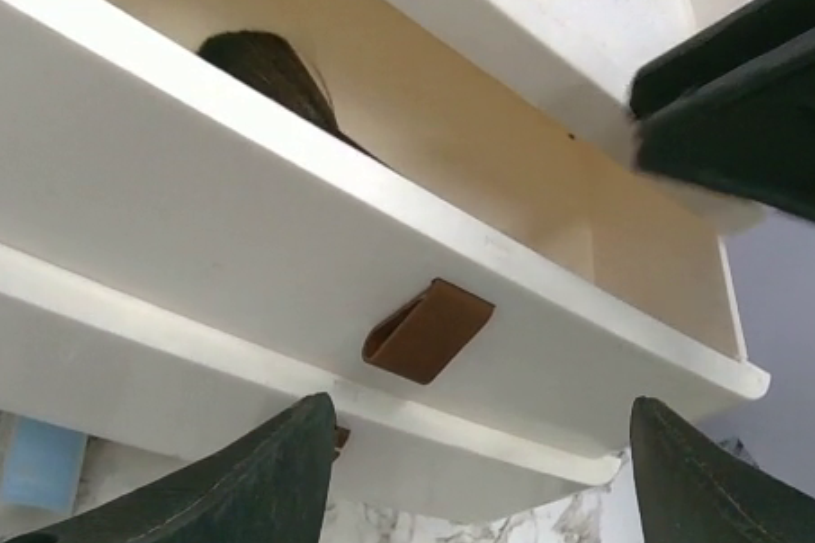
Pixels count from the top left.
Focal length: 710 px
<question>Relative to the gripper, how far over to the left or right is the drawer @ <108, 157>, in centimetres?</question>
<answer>7.9 cm left</answer>
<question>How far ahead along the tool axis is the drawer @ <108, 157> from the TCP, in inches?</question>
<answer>Approximately 1.6 in</answer>
